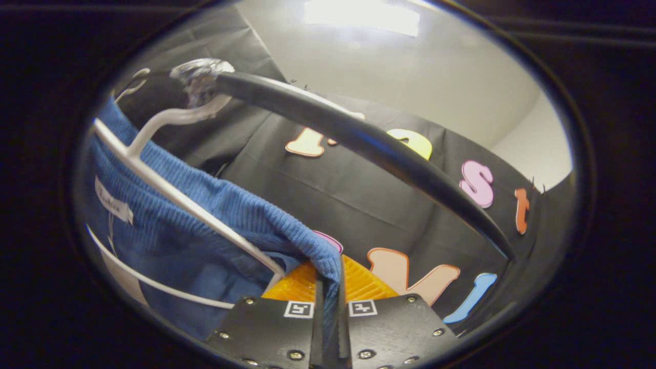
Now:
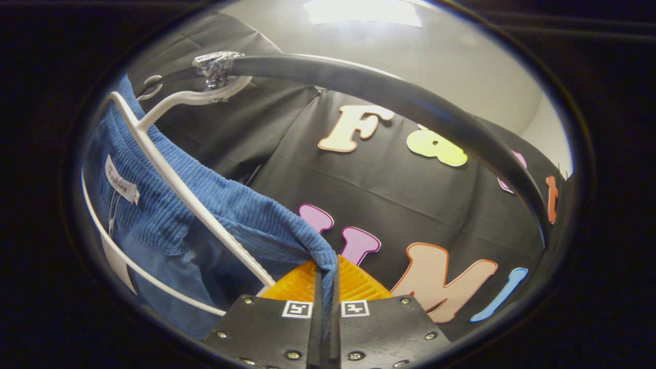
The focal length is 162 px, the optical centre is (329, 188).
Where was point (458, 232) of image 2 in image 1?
[419, 239]
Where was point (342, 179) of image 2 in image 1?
[306, 184]
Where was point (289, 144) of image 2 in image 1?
[257, 144]
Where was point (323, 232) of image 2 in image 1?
hidden
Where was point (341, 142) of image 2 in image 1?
[309, 146]
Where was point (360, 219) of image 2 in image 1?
[322, 223]
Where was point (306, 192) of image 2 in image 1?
[271, 194]
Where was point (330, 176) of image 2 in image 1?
[295, 179]
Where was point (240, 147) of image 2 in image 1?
[209, 144]
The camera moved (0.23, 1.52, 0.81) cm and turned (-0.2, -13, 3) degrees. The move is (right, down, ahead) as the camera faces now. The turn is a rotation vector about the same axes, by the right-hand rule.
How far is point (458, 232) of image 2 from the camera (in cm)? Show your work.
Match in image 1: (419, 239)
Lens distortion: too large to triangulate
Estimated depth: about 32.8 cm
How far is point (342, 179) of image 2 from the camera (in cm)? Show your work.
Match in image 1: (306, 184)
Lens distortion: small
Corrected for the turn = (306, 184) rotated by (0.2, 13, -3) degrees = (343, 184)
Shift in y = 184 - 179 = 5 px, too small to triangulate
Estimated depth: about 52.6 cm
